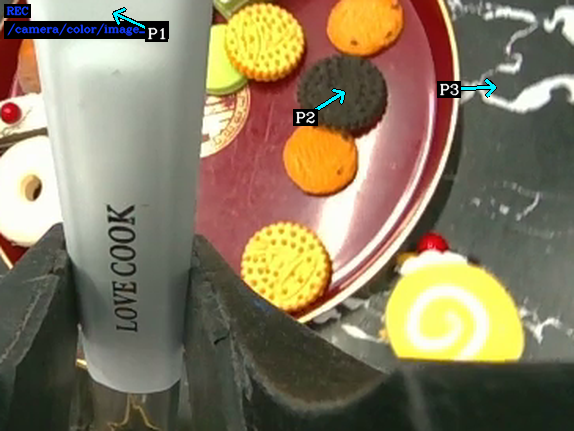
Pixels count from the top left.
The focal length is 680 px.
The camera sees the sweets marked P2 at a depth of 40.0 cm.
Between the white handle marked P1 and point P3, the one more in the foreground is the white handle marked P1.
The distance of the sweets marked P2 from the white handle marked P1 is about 33.7 cm.
